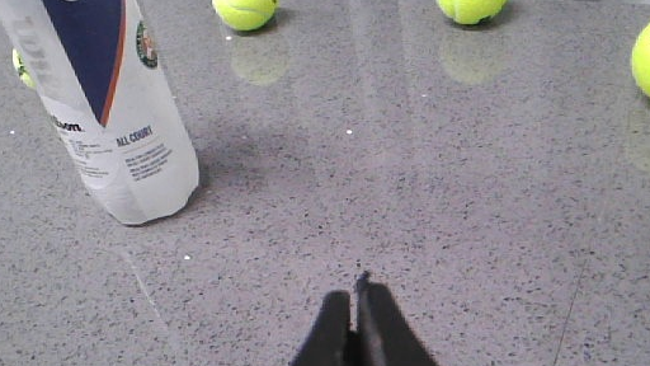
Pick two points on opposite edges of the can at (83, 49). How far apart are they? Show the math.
Actual span ≈ 6.8 cm
Opposite edges: (32, 76), (143, 20)
Span in the image = sqrt((143 - 32)^2 + (76 - 20)^2) = 124 px
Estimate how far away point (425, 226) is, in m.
0.39
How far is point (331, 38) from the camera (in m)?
0.62
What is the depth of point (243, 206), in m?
0.43
